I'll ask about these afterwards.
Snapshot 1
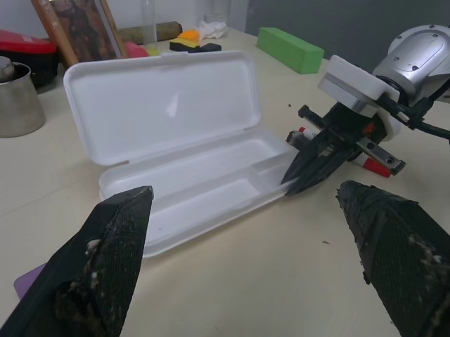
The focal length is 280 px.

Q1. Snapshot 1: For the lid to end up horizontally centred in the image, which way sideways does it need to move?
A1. right

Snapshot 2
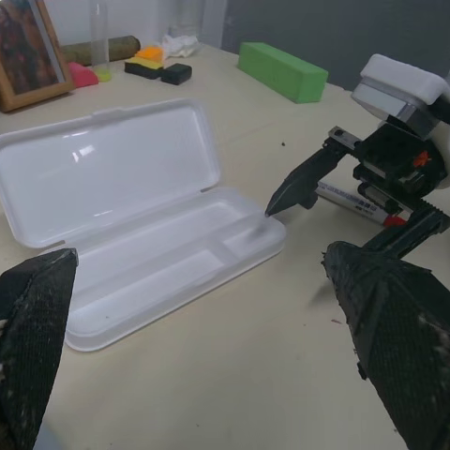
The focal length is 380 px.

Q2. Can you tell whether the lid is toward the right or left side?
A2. left

